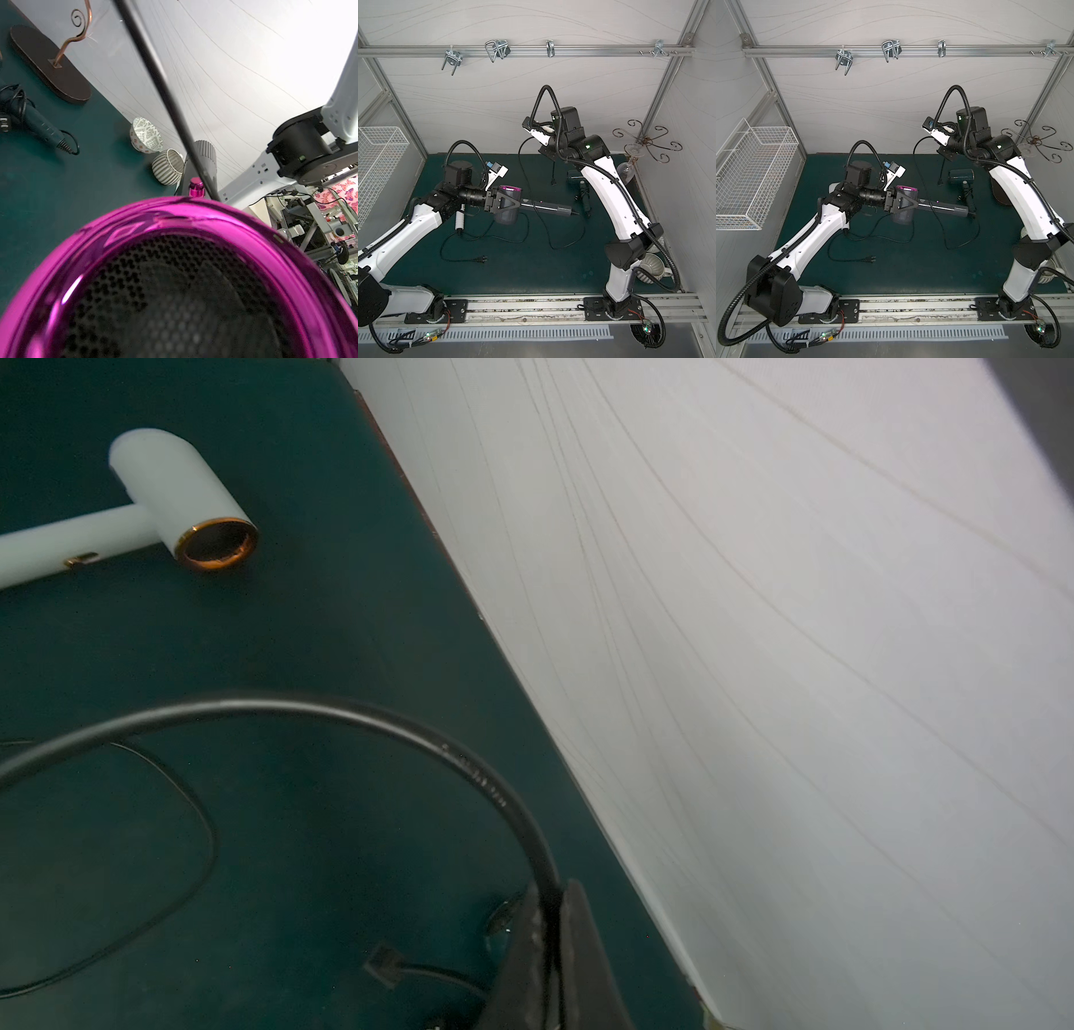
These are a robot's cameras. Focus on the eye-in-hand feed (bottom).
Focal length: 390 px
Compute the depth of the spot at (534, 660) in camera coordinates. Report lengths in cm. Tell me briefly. I'd say 62 cm.
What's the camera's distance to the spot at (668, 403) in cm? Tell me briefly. The spot at (668, 403) sits about 37 cm away.
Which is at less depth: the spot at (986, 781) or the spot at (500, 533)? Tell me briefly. The spot at (986, 781) is closer to the camera.
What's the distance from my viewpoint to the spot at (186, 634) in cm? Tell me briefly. Maybe 41 cm.
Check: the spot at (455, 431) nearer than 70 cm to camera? yep
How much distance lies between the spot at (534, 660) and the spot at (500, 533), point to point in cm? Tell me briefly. Roughly 18 cm.
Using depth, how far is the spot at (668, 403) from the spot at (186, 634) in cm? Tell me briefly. My estimate is 53 cm.
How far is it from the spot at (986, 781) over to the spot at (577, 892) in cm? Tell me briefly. 42 cm or so.
